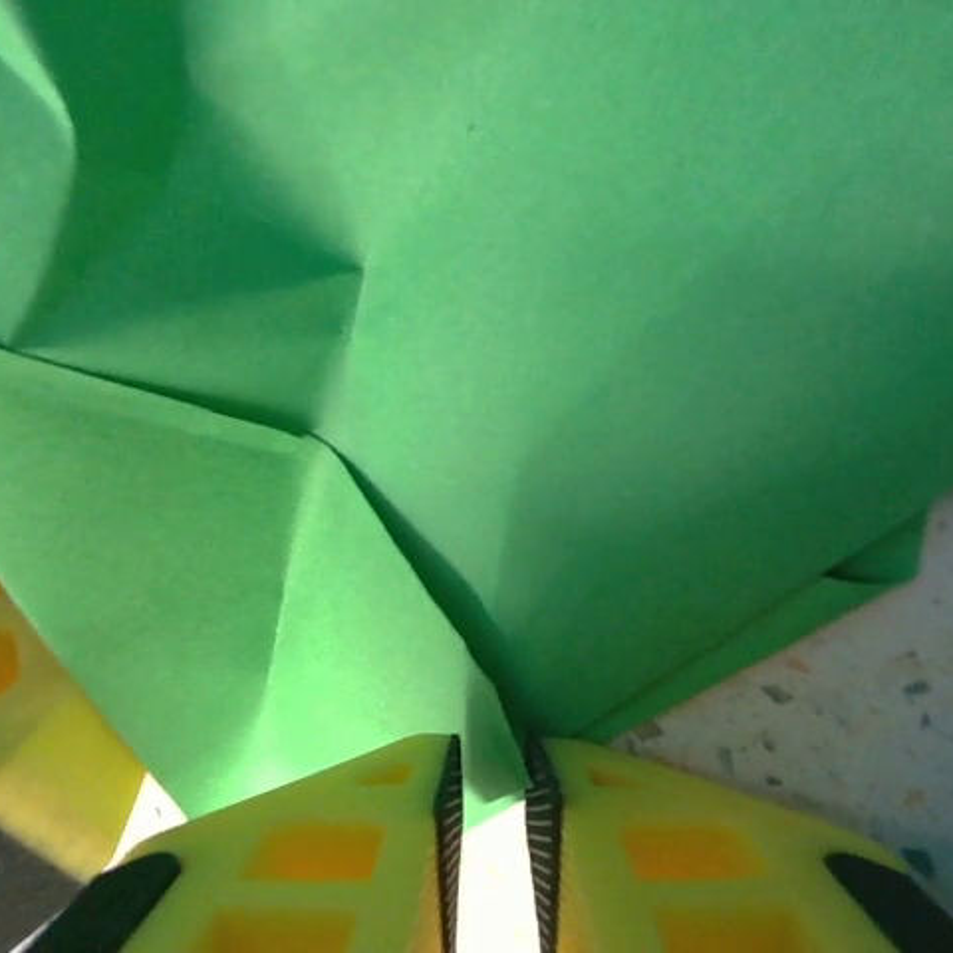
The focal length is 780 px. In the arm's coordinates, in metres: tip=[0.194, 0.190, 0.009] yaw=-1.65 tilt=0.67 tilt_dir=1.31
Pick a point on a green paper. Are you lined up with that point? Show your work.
Green paper: pixel (648, 298)
Spot straight below the gripper: (506, 764)
Offset right in the image ≈ 0.016 m
Offset up in the image ≈ 0.056 m
Image right, in the arm's axes = (cos(yaw), sin(yaw)) = (cos(-1.65), sin(-1.65)) = (-0.079, -0.997)
Image up, in the arm's axes = (-sin(yaw), cos(yaw)) = (0.997, -0.079)
Move = offset right * image right + offset up * image up = 0.016 * (-0.079, -0.997) + 0.056 * (0.997, -0.079) = (0.055, -0.020) m
New position = tip + move = (0.194, 0.190) + (0.055, -0.020) = (0.249, 0.170) m
Length of the move = sqrt(0.055^2 + (-0.020)^2) = 0.059 m
Lined up (within 0.02 m)? 0.059 >= 0.02, so no
